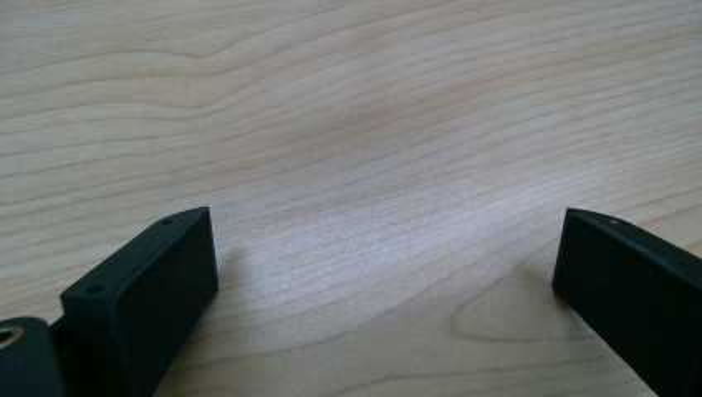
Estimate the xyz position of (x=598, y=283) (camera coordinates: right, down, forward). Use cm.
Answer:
(5.1, 1.7, 7.3)

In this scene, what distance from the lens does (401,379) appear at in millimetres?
87

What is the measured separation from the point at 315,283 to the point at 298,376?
2.3 cm

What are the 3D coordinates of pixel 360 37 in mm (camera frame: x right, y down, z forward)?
(3, -64, 142)

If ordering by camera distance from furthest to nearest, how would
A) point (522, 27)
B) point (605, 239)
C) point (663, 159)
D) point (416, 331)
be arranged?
point (522, 27)
point (663, 159)
point (416, 331)
point (605, 239)

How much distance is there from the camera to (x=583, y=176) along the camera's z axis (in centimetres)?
11.2

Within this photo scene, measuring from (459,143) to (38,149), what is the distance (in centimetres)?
14.0

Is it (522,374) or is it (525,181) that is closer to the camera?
(522,374)

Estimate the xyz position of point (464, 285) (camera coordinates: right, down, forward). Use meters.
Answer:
(0.031, 0.024, 0.097)

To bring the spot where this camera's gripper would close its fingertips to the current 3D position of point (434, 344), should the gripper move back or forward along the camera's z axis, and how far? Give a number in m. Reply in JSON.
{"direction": "back", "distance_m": 0.023}

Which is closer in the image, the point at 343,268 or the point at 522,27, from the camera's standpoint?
the point at 343,268

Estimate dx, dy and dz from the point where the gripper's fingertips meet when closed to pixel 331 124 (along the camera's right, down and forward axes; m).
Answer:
(-0.016, -0.033, 0.009)

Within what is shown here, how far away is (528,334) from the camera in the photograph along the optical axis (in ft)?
0.300

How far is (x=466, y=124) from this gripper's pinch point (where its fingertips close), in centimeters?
4.4

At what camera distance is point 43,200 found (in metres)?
0.110

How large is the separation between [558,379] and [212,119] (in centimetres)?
12.7

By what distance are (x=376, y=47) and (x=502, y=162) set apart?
6.6cm

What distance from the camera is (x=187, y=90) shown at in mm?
130

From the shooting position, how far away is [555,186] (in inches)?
4.36

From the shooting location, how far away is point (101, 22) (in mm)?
147

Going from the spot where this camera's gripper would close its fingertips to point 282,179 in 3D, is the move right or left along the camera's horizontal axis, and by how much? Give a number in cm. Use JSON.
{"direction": "left", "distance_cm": 3.1}

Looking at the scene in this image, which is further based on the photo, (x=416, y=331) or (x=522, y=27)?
(x=522, y=27)

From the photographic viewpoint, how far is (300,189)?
0.365 ft

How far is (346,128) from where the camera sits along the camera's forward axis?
122 mm

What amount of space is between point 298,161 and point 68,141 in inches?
3.12

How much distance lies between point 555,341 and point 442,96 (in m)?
0.084

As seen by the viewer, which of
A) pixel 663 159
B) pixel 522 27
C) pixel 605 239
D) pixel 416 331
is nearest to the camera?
pixel 605 239
